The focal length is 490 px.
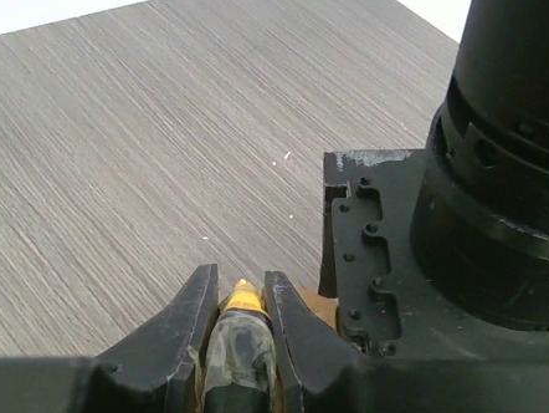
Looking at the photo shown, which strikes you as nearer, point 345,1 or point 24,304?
point 24,304

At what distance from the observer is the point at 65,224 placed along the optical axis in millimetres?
318

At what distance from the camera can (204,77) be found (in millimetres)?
460

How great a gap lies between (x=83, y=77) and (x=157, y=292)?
218 millimetres

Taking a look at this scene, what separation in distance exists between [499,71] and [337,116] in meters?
0.394

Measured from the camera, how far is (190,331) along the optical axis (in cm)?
9.3

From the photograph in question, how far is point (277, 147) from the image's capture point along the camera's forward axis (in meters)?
0.428

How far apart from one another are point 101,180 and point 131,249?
0.209 ft

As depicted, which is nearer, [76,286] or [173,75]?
[76,286]

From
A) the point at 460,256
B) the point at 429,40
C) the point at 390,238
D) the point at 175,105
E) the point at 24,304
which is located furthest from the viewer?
the point at 429,40

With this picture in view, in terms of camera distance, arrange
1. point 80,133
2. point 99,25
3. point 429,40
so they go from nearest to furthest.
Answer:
point 80,133 → point 99,25 → point 429,40

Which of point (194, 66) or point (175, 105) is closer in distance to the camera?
point (175, 105)

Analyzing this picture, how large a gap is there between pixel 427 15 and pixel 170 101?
1.463 ft

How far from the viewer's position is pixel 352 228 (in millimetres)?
159

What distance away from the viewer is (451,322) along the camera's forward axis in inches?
5.15

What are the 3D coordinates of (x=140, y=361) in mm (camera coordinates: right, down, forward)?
(-22, 25, 77)

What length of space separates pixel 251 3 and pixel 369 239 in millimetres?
493

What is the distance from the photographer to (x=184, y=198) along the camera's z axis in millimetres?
362

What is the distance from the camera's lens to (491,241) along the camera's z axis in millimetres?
111

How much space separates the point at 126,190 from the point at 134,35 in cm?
19.9

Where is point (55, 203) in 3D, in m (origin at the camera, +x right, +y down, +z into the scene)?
(-0.151, -0.002, 0.327)

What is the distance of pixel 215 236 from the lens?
0.348 metres

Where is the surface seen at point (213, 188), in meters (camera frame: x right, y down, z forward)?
(-0.048, -0.014, 0.376)
